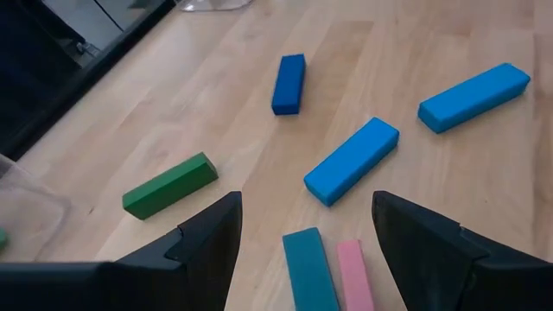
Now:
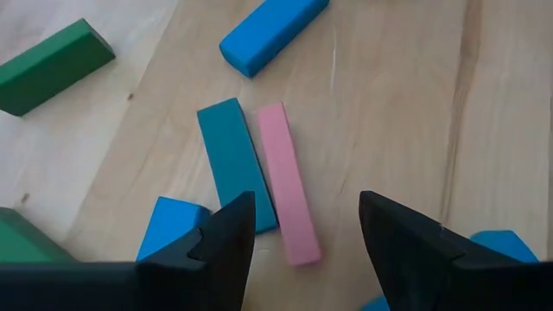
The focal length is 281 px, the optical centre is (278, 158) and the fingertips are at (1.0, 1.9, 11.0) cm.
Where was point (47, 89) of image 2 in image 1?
[167, 200]
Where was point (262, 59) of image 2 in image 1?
[339, 192]
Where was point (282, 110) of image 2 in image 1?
[358, 246]
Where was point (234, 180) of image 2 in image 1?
[311, 297]
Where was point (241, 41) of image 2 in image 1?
[323, 177]
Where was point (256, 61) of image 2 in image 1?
[334, 194]
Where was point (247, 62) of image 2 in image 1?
[327, 196]
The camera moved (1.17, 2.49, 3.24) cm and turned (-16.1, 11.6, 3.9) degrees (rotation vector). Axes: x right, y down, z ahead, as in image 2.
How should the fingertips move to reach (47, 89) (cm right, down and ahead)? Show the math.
Same point in image 1: (167, 200)
Lens distortion: small
Corrected for the turn = (167, 200) rotated by (16.1, -11.6, -3.9) degrees = (96, 131)
Parallax in x = 96 − 47 = 49 px
Pixels from centre = 96 − 278 = -182 px
Depth = (focal length × move right − pixels from centre × move ahead) / parallax = (281 × 1.17 − (-182) × 3.24) / 49 = (328.77 − (-589.68)) / 49 = 918.45 / 49 = 18.7 cm
Right of the camera ≈ -15.6 cm
Down from the camera ≈ -4.7 cm
From the fingertips = (right, down, depth) − fingertips = (-15.6, -4.7, 18.7) − (1.0, 1.9, 11.0) = (-16.6, -6.6, 7.7) cm
Would the fingertips close on that exact spot? no
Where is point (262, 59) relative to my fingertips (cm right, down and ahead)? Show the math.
Same point in image 1: (339, 192)
Lens distortion: small
Corrected for the turn = (339, 192) rotated by (16.1, -11.6, -3.9) degrees = (281, 110)
Parallax in y = 110 − 59 = 51 px
Pixels from centre = 110 − 158 = -48 px
Depth = (focal length × move down − pixels from centre × move ahead) / parallax = (281 × 2.49 − (-48) × 3.24) / 51 = (699.69 − (-155.52)) / 51 = 855.21 / 51 = 16.8 cm
Right of the camera = (x − centre x) × depth / focal length = (262 − 278) × 16.8 / 281 = -1.0 cm
Down from the camera = (y − centre y) × depth / focal length = (59 − 158) × 16.8 / 281 = -5.9 cm
From the fingertips = (right, down, depth) − fingertips = (-1.0, -5.9, 16.8) − (1.0, 1.9, 11.0) = (-2.0, -7.8, 5.8) cm
Would the fingertips close on that exact spot? no
